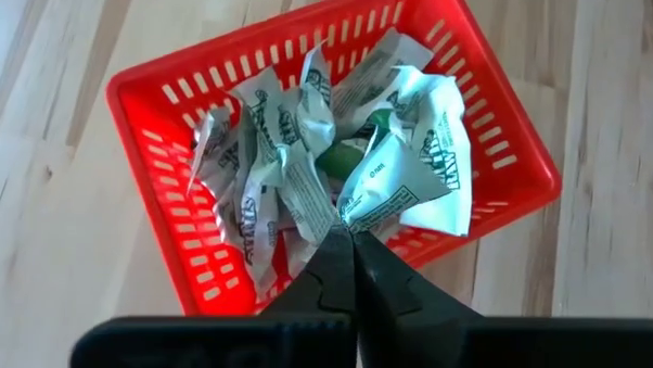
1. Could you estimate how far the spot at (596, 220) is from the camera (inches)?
Estimated at 7.9 inches.
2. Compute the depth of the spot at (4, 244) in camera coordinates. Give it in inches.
About 6.7 inches from the camera.
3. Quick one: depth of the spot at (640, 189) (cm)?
Its depth is about 20.6 centimeters.
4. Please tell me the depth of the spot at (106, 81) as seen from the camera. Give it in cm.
Roughly 19.0 centimeters.
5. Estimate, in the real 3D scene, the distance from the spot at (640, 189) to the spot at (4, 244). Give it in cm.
About 34.6 centimeters, straight-line.
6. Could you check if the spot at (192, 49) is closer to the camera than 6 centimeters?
No
